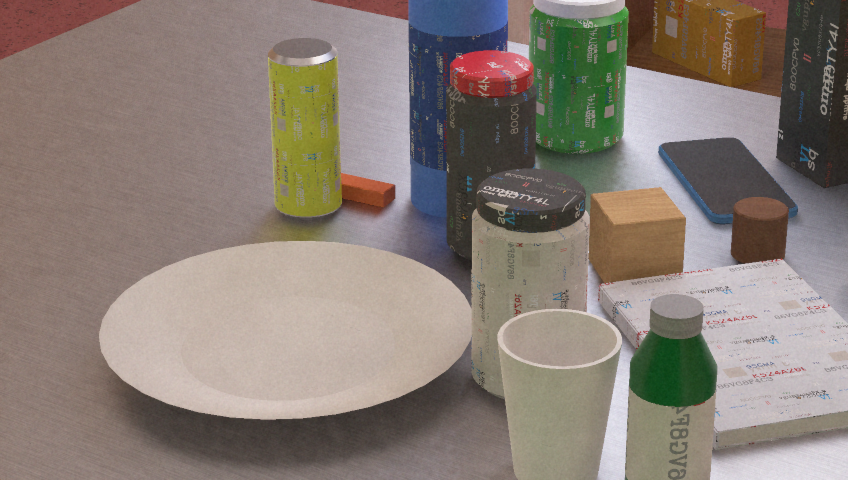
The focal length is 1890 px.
How much distance separates the camera from the cup at <558, 396>?
Options: 0.5 metres | 1.1 metres | 0.1 metres | 0.2 metres
-> 1.1 metres
camera-to-spot at pixel <137, 190> minus camera-to-book at <755, 347>? Measure in meters.
-> 0.3 metres
Depth reading at the jar at <524, 257>?
Options: 1.2 metres | 2.0 metres | 5.4 metres | 3.3 metres
-> 1.2 metres
How much further from the lens than the spot at pixel <466, 200> is the spot at pixel <122, 117>? Measure in meters.
-> 0.3 metres
Report the depth value at the cube at <635, 234>.
Options: 0.2 metres | 0.4 metres | 1.3 metres | 0.7 metres
-> 1.3 metres
The spot at pixel <626, 215> or the spot at pixel <775, 65>: which one is farther away from the camera?
Options: the spot at pixel <775, 65> | the spot at pixel <626, 215>
-> the spot at pixel <775, 65>
How far off is the jar at <524, 257> from the cube at <635, 234>?
Options: 0.1 metres | 0.2 metres
-> 0.2 metres
Which of the spot at pixel <768, 322> or the spot at pixel <659, 320> is the shorter distance from the camera?
Options: the spot at pixel <659, 320> | the spot at pixel <768, 322>
-> the spot at pixel <659, 320>
